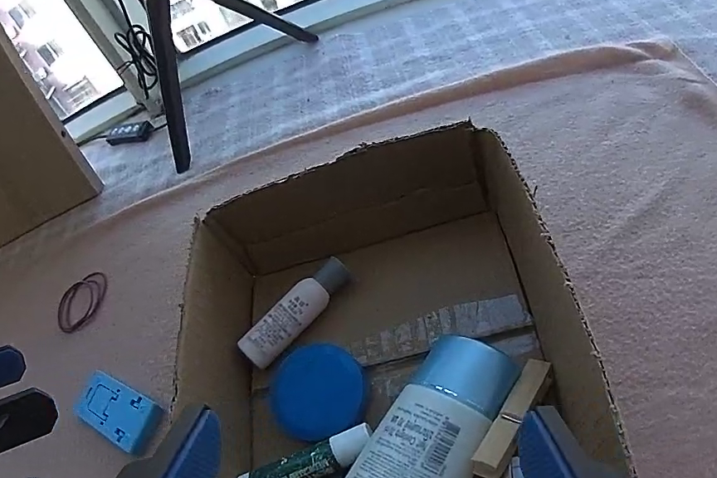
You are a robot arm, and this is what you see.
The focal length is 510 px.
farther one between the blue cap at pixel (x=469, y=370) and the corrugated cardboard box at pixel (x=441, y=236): corrugated cardboard box
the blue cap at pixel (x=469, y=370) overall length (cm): 3.9
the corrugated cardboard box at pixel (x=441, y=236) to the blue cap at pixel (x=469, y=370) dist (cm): 9.9
